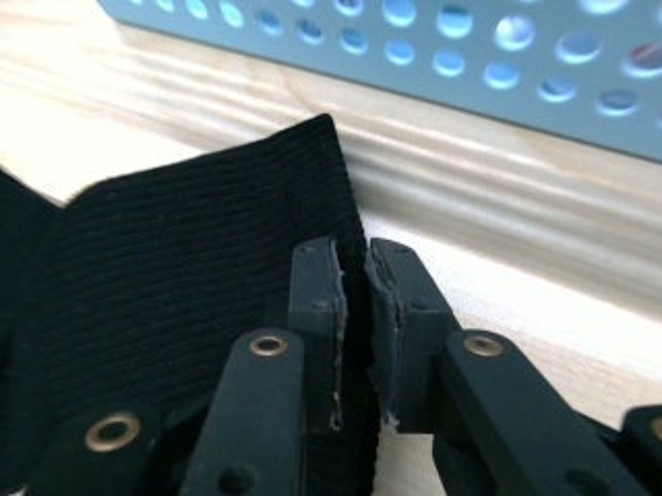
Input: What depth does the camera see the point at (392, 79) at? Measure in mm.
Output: 148 mm
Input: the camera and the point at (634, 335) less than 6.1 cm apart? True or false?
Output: false
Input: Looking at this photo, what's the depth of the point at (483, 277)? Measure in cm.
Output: 13.2 cm
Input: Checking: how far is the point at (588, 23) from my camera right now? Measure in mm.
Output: 103 mm
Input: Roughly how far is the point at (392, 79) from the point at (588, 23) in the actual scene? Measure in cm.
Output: 6.0 cm
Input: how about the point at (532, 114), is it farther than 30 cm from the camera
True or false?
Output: false
